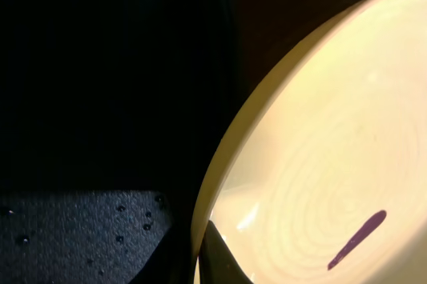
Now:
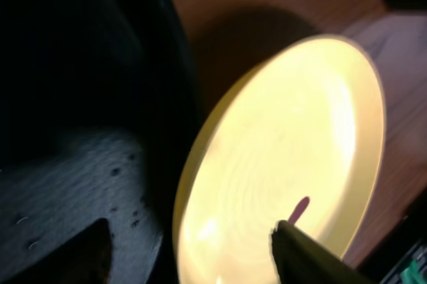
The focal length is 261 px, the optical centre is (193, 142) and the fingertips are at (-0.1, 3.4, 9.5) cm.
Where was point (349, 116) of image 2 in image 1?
out of view
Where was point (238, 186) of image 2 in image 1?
[287, 191]
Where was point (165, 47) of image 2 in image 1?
out of view
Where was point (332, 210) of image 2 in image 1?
[413, 232]
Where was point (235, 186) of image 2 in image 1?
[283, 190]
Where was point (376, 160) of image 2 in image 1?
out of view
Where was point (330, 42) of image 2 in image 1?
out of view
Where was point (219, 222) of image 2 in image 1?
[258, 233]
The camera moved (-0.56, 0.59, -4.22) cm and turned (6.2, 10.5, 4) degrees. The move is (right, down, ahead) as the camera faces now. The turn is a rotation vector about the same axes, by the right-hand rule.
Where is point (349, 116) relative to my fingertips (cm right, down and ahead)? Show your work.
In image 1: out of view, so can't triangulate
Depth by eye ≈ 19.1 cm
Right of the camera ≈ 11.6 cm
Down from the camera ≈ -1.9 cm
Offset = (right, down, depth) - fingertips = (11.6, -1.9, 19.1) - (-0.1, 3.4, 9.5) = (11.7, -5.3, 9.6) cm
Between the fingers? no
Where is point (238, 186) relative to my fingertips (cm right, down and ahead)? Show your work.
In image 1: (287, 191)
Lens distortion: small
Corrected for the turn = (287, 191) rotated by (-6.2, -10.5, -4) degrees = (241, 213)
Disparity in y = 213 - 186 = 27 px
Pixels from centre = 213 - 142 = 71 px
Depth = (focal length * move down - pixels from centre * move ahead) / disparity = (261 * 0.59 - 71 * (-4.22)) / 27 = (153.99 - (-299.62)) / 27 = 453.61 / 27 = 16.8 cm
Right of the camera = (x - centre x) * depth / focal length = (238 - 193) * 16.8 / 261 = 2.9 cm
Down from the camera = (y - centre y) * depth / focal length = (186 - 142) * 16.8 / 261 = 2.8 cm
Offset = (right, down, depth) - fingertips = (2.9, 2.8, 16.8) - (-0.1, 3.4, 9.5) = (3.0, -0.6, 7.3) cm
Between the fingers? no
